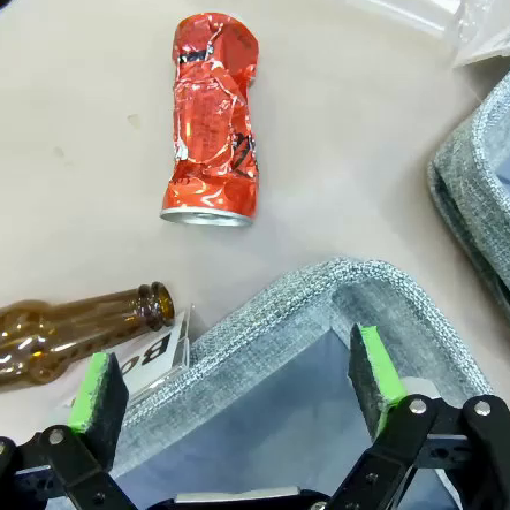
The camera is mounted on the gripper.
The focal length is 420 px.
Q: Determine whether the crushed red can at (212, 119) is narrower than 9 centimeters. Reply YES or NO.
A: YES
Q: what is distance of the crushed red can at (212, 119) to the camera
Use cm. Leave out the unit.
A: 21.9
